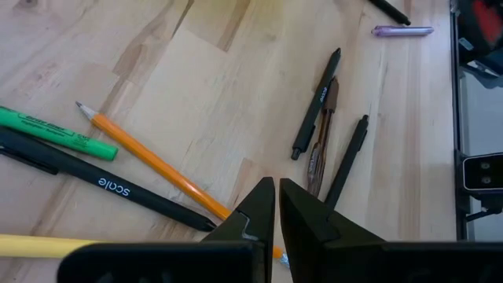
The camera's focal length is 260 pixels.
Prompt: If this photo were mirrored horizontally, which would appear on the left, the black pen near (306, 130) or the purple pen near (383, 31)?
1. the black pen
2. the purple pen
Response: 2

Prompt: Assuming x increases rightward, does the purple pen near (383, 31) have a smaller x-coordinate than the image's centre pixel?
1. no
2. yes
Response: 1

